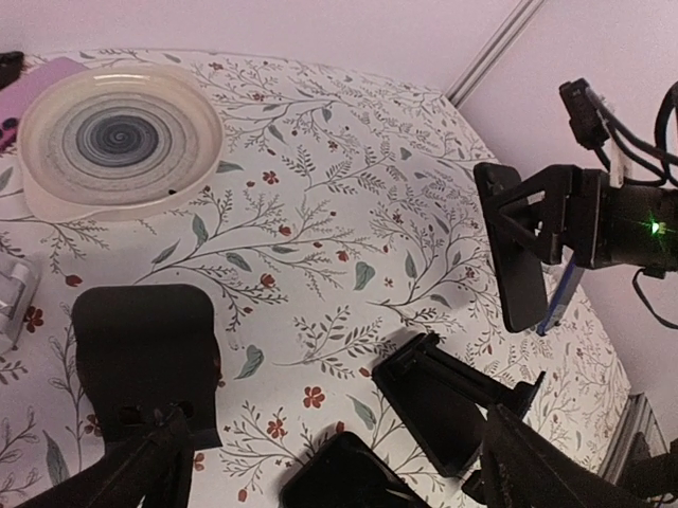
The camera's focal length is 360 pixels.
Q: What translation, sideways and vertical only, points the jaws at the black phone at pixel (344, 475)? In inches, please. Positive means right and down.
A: [0.2, 5.3]
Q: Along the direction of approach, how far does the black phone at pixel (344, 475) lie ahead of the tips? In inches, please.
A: 2.3
